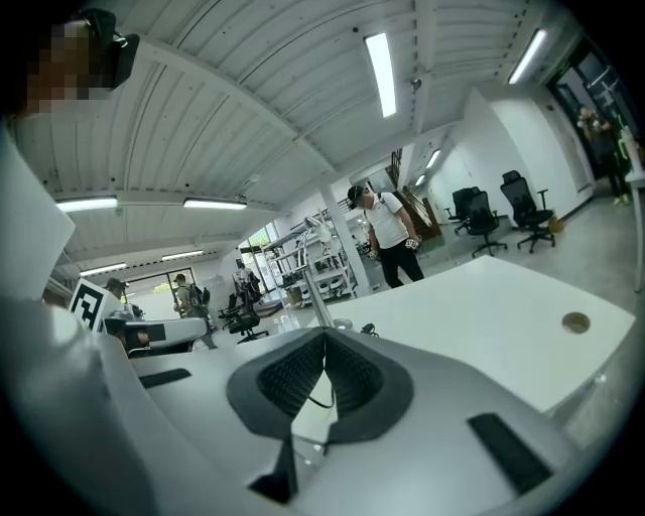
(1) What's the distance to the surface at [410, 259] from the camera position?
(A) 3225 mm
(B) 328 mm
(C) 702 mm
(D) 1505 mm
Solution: D
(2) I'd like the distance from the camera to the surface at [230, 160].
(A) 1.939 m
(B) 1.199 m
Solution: A
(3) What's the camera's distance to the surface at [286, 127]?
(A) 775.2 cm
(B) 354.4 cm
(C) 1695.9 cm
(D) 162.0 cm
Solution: D
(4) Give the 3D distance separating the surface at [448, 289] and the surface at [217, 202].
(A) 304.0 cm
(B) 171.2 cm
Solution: A
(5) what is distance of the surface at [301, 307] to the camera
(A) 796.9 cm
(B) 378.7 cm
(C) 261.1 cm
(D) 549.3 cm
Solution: B
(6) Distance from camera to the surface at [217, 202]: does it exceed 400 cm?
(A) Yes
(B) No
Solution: B
